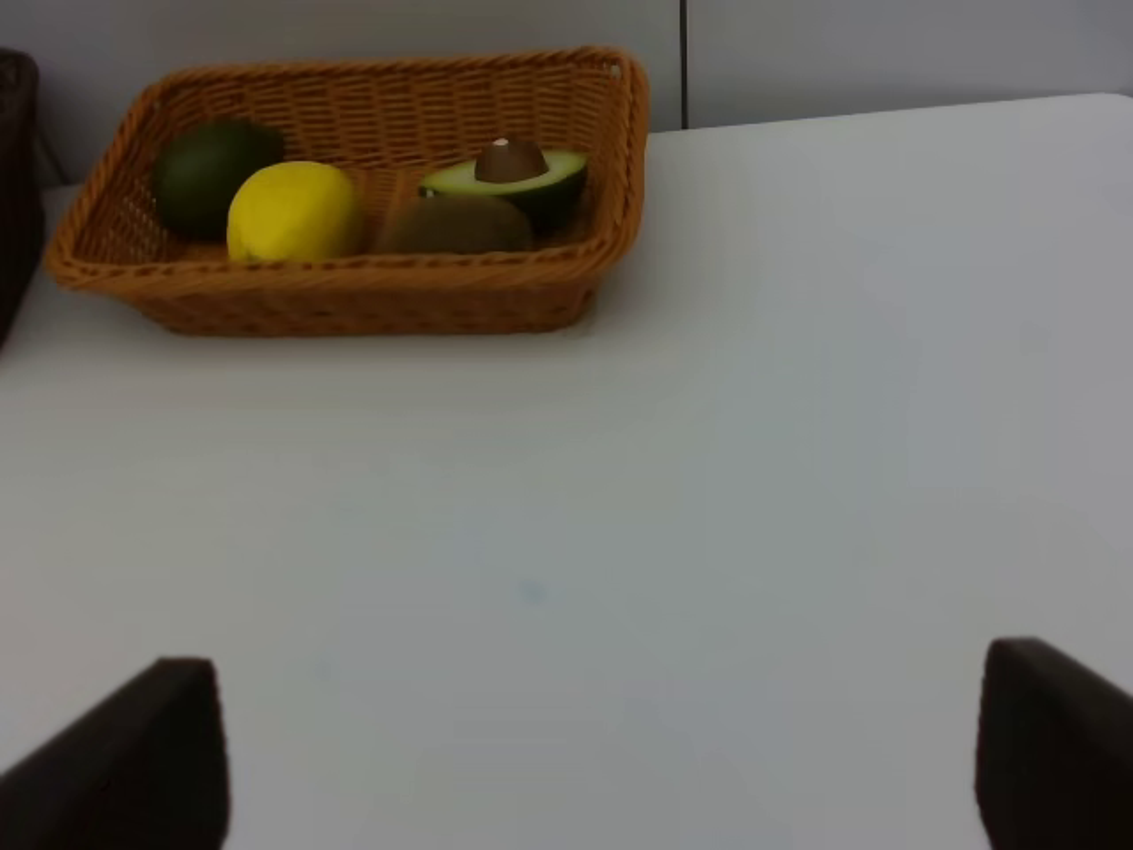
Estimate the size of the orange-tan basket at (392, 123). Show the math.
Physical span ~ 30.3 cm
Edges: (67, 213), (644, 185)
Span in pixels = sqrt((644 - 67)**2 + (213 - 185)**2) = 578 px
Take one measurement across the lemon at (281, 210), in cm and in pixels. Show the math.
Physical span ~ 6.6 cm
Edges: (231, 210), (360, 210)
Span in pixels = 360 - 231 = 129 px
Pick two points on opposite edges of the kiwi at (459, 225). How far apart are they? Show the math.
Physical span ~ 7.6 cm
Edges: (386, 225), (530, 225)
Span in pixels = 530 - 386 = 144 px
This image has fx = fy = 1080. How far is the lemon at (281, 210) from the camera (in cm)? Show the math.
Depth = focal length * physical span / span in pixels = 1080 * 6.6 / 129 = 55.3 cm
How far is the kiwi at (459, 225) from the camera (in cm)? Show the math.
Depth = focal length * physical span / span in pixels = 1080 * 7.6 / 144 = 57.0 cm
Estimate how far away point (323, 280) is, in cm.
51.2
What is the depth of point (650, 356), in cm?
54.3
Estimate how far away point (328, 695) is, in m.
0.425
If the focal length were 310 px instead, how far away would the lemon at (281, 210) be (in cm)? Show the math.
Depth = focal length * physical span / span in pixels = 310 * 6.6 / 129 = 15.9 cm
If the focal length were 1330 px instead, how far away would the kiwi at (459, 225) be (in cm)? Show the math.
Depth = focal length * physical span / span in pixels = 1330 * 7.6 / 144 = 70.2 cm
